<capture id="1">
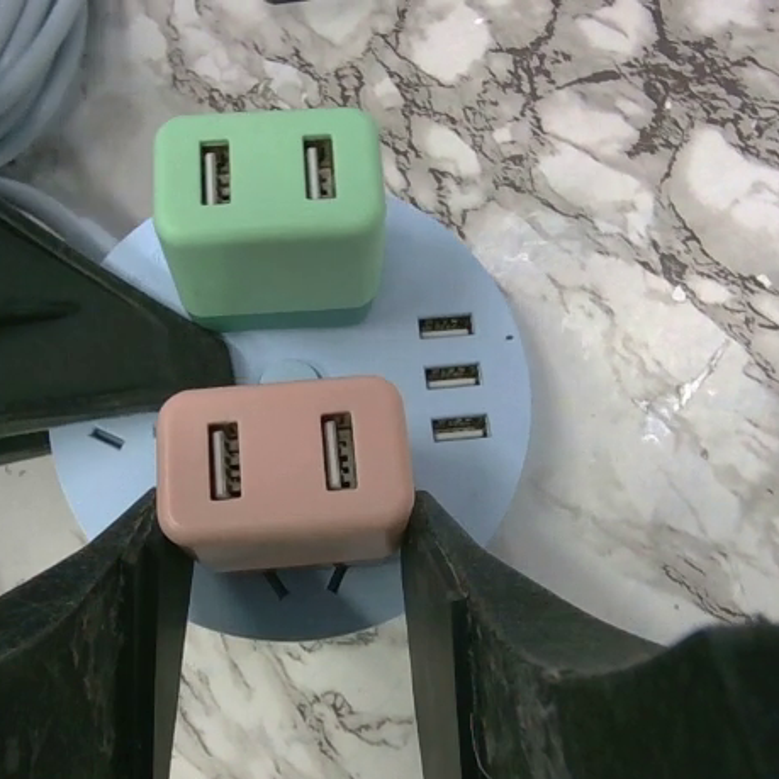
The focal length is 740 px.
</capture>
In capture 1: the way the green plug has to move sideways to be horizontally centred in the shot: right.
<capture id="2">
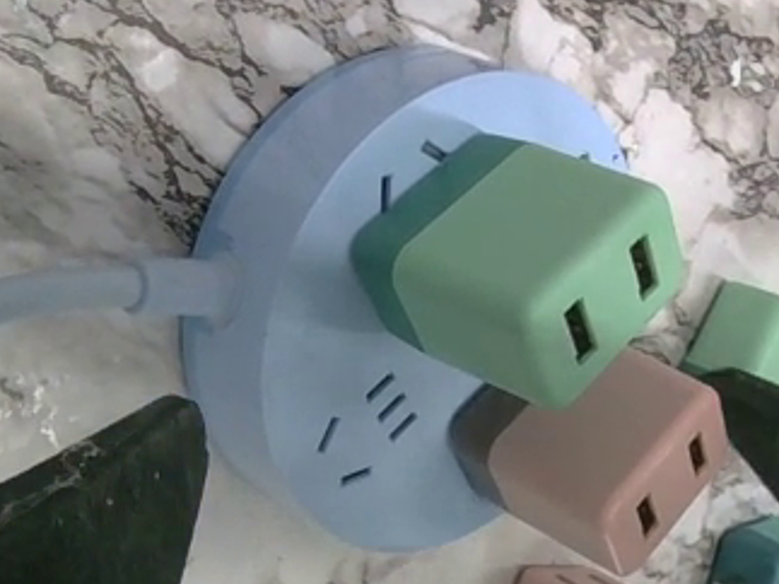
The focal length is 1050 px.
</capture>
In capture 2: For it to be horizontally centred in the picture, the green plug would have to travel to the left.
